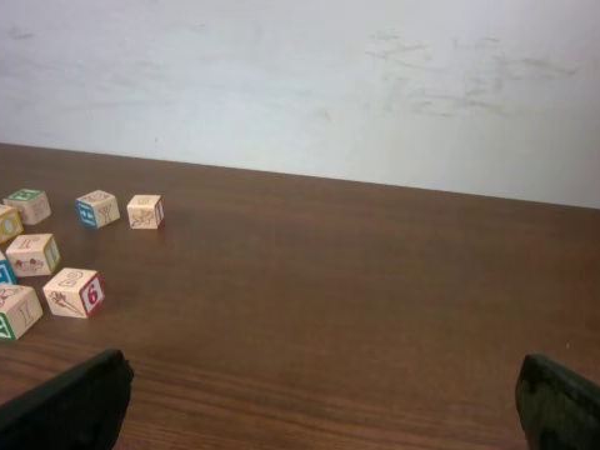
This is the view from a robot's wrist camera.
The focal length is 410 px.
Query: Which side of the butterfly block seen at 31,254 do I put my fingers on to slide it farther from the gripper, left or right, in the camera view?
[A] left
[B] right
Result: B
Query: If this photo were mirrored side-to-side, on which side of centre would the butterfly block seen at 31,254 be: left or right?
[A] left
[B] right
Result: B
